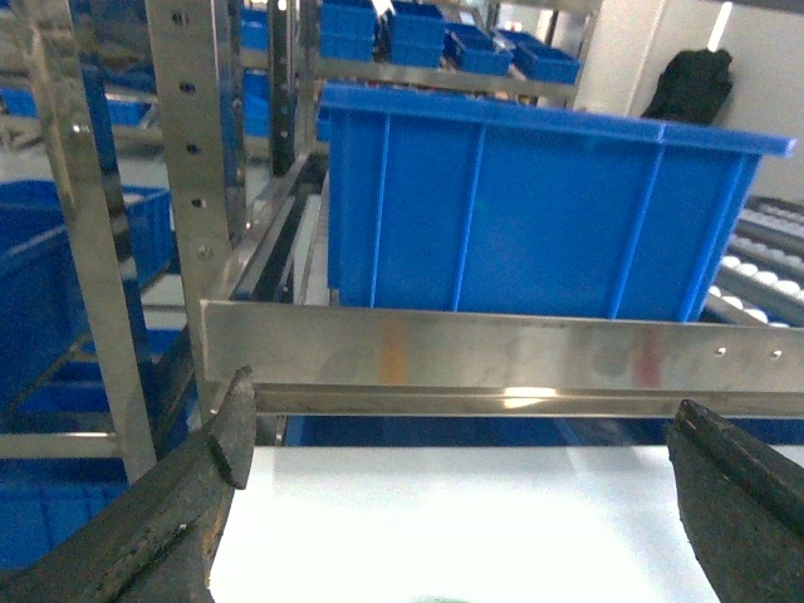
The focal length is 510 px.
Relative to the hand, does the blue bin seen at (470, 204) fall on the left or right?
right
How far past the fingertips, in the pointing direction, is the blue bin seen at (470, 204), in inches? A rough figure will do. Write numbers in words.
eleven inches
